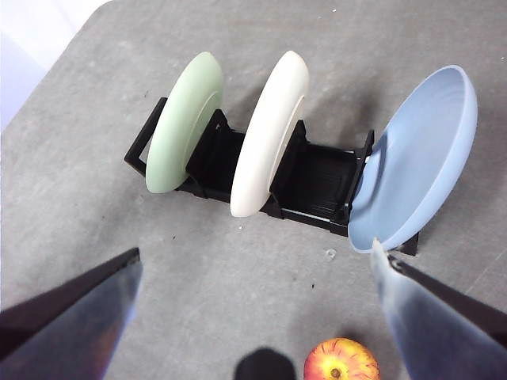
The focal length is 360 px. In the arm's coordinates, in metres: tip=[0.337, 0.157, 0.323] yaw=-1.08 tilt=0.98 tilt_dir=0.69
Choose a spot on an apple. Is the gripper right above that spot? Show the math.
Apple: pixel (340, 359)
Going straight down, the gripper lands at: (333, 356)
Offset right in the image ≈ 0.007 m
Offset up in the image ≈ -0.002 m
Image right, in the arm's axes = (cos(yaw), sin(yaw)) = (cos(-1.08), sin(-1.08)) = (0.471, -0.882)
Image up, in the arm's axes = (-sin(yaw), cos(yaw)) = (0.882, 0.471)
Move = offset right · image right + offset up · image up = 0.007 · (0.471, -0.882) + (-0.002) · (0.882, 0.471) = (0.002, -0.007) m
New position = tip + move = (0.337, 0.157) + (0.002, -0.007) = (0.339, 0.150) m
Distance to move = √(0.002² + (-0.007)²) = 0.007 m
Lined up (within 0.02 m)? 0.007 < 0.02, so yes
